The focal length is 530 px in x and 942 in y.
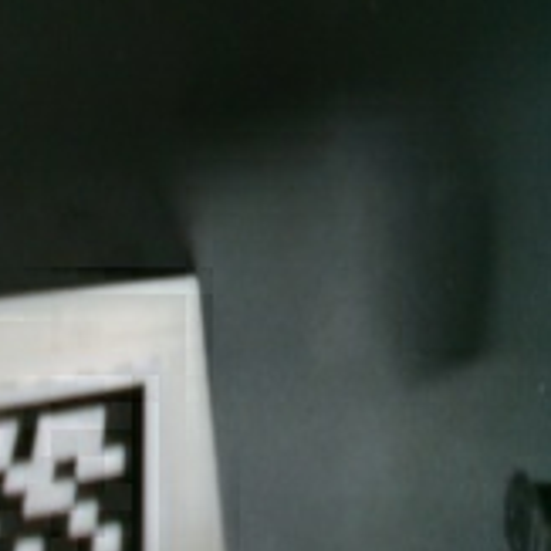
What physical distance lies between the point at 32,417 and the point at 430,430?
6.9 cm

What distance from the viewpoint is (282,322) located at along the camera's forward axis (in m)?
0.088

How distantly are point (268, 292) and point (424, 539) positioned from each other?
0.045 meters

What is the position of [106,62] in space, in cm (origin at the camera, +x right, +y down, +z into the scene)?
(-2.3, -1.7, 7.2)

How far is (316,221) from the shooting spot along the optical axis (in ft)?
0.279

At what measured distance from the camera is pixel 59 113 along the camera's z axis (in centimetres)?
7.3

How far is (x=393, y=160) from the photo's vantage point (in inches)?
3.36

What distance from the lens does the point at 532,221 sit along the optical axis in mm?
94

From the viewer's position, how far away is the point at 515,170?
0.297ft

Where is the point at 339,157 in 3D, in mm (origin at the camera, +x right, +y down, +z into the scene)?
(10, -10, 83)

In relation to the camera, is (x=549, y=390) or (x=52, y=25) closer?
(x=52, y=25)

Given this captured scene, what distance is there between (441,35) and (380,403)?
37 millimetres

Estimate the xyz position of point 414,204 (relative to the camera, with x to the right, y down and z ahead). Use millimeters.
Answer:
(22, -7, 88)

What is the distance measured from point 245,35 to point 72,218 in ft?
0.096

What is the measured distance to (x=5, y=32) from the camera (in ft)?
0.226

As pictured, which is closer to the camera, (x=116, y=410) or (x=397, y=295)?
(x=116, y=410)

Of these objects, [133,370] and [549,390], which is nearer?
[133,370]

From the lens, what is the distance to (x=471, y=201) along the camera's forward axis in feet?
0.296

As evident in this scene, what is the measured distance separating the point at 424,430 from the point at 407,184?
2.8 centimetres

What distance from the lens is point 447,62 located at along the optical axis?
0.083 meters
